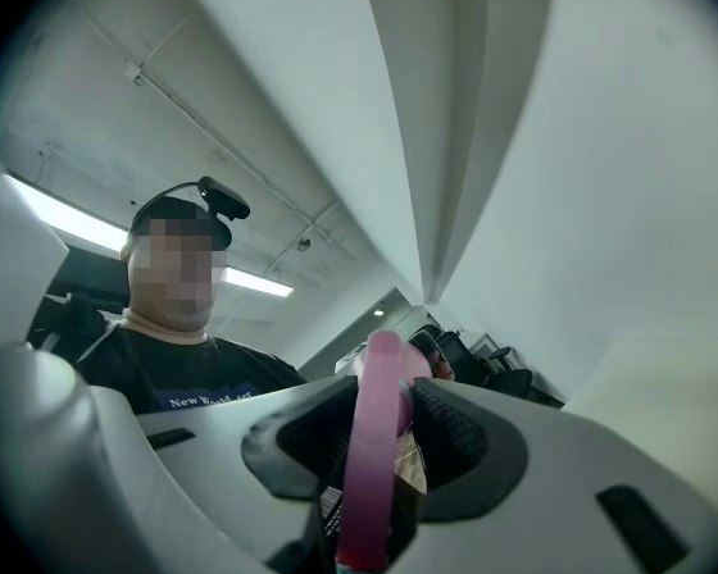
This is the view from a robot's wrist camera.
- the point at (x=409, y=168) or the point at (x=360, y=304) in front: point at (x=409, y=168)
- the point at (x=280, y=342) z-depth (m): 4.3
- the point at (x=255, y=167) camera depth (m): 1.6
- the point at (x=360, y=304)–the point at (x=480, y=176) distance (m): 3.4
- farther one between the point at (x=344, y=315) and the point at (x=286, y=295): point at (x=344, y=315)
